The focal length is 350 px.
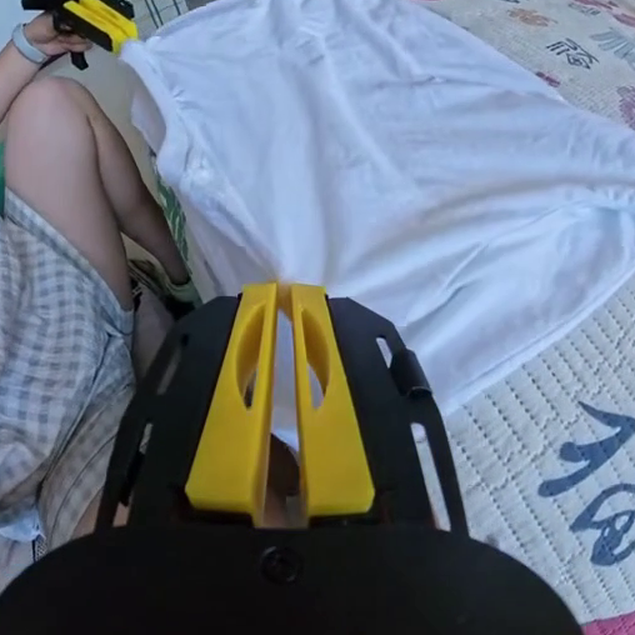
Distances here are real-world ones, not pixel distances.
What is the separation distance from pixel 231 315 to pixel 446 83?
287 millimetres

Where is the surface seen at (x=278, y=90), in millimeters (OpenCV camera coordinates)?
(-30, -191, 257)

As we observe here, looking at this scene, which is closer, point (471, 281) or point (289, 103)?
point (471, 281)

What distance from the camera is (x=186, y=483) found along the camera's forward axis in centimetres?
6.1

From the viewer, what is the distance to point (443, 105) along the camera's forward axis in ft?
0.79

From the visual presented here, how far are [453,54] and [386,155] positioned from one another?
0.18m

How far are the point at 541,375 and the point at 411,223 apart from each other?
0.360 ft

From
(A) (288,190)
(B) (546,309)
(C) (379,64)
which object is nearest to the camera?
(B) (546,309)

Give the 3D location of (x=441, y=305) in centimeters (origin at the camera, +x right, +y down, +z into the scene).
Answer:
(6.5, -0.6, 17.8)

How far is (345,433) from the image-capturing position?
73mm

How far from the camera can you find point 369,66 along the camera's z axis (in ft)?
0.88

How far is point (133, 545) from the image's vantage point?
45 mm

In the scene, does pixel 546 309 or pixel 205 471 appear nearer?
pixel 205 471

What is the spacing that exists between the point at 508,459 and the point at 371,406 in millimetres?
118

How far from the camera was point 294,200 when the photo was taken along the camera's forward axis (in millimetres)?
209

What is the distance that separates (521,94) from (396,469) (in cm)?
32.2

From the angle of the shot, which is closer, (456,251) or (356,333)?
(356,333)

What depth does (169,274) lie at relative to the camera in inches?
25.87

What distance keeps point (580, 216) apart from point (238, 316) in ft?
0.75

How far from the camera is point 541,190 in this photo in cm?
18.9

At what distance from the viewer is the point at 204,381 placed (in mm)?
80

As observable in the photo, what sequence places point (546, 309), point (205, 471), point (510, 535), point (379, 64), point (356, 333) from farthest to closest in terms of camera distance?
point (379, 64), point (546, 309), point (510, 535), point (356, 333), point (205, 471)

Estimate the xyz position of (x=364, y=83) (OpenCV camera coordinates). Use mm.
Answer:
(43, -196, 256)
